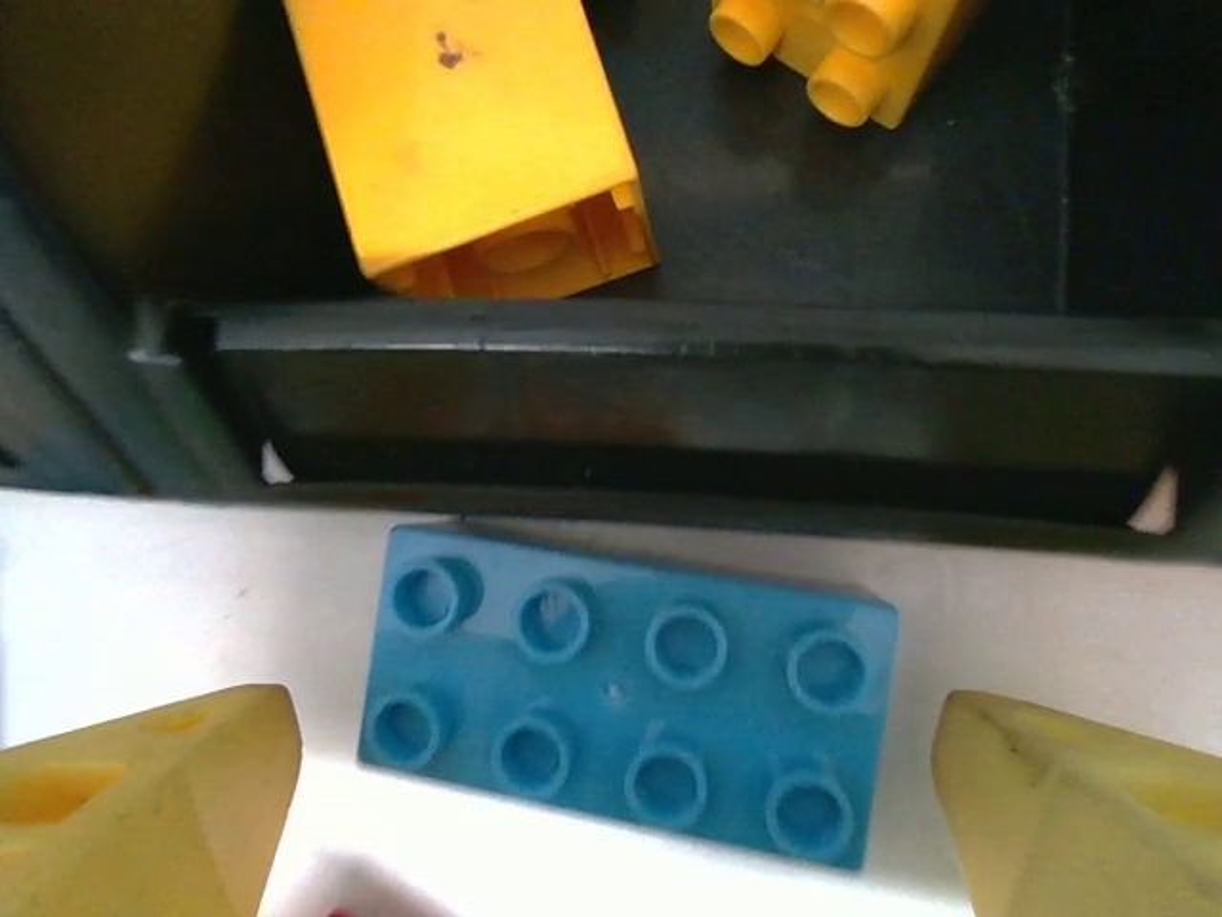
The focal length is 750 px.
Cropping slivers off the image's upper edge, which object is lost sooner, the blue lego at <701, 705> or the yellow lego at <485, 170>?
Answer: The yellow lego.
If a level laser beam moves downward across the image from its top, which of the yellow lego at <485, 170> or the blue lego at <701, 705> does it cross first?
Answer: The yellow lego.
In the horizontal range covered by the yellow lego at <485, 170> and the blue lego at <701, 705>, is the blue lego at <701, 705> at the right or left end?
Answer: Right.
